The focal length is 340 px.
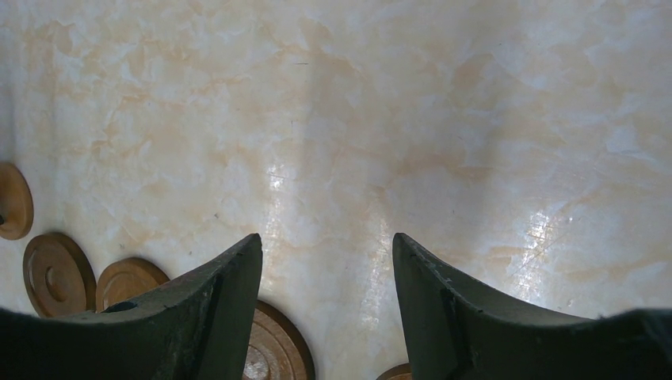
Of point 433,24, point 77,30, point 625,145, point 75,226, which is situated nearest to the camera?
point 625,145

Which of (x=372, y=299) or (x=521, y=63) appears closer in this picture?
(x=521, y=63)

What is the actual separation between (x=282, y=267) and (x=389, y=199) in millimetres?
97

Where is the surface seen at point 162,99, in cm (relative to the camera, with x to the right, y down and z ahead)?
(-14.2, -7.6, 27.7)

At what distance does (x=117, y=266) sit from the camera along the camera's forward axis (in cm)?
31.4

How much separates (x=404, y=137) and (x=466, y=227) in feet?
0.211

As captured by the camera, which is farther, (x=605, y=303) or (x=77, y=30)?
(x=77, y=30)

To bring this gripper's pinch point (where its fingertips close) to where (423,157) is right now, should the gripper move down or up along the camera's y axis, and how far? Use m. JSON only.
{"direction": "up", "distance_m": 0.041}

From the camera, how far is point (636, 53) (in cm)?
15.8

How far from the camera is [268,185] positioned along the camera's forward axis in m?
0.248

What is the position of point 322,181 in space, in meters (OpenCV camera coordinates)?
(-0.009, -0.007, 0.231)

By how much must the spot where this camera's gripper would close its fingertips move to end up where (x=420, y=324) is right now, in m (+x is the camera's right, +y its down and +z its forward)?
(0.030, 0.020, -0.045)

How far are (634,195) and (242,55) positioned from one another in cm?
24.6

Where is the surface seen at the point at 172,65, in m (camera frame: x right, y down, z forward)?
(-0.129, -0.100, 0.268)

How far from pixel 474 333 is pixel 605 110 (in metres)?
0.160

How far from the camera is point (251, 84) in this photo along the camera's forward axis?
0.242 metres

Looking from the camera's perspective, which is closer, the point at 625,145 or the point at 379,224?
the point at 625,145

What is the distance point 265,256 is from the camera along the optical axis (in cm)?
25.9

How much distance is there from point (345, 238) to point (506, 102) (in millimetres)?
126

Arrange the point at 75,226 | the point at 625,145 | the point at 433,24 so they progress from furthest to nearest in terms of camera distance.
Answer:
1. the point at 75,226
2. the point at 433,24
3. the point at 625,145

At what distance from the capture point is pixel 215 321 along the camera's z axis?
0.286 ft

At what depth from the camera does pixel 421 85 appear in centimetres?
19.8

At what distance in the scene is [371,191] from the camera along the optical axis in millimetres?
219

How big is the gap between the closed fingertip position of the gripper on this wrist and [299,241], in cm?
10.0

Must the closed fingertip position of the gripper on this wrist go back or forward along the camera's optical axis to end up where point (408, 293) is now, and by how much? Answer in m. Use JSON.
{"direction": "back", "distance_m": 0.030}

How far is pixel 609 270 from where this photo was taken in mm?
174

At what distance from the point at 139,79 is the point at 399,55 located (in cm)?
22.0
